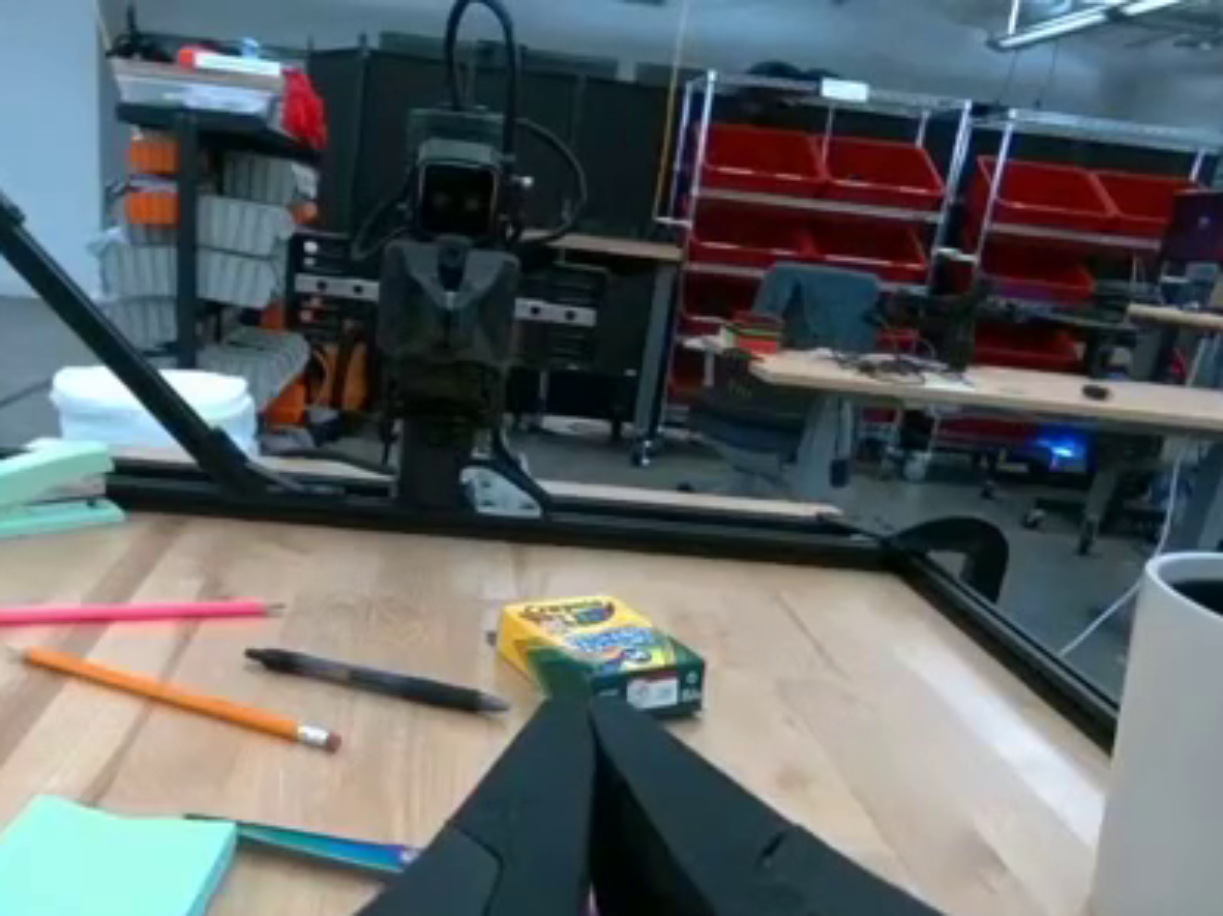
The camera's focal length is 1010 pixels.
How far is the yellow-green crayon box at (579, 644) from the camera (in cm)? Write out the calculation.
Actual span ~ 11.1 cm
Endpoints: (502, 630), (703, 669)
Apparent span = sqrt((703 - 502)**2 + (669 - 630)**2) = 205 px
Distance from the camera = focal length * actual span / apparent span = 1010 * 11.1 / 205 = 54.7 cm
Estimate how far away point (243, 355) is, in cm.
290.4
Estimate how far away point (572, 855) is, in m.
0.07
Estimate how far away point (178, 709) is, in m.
0.48
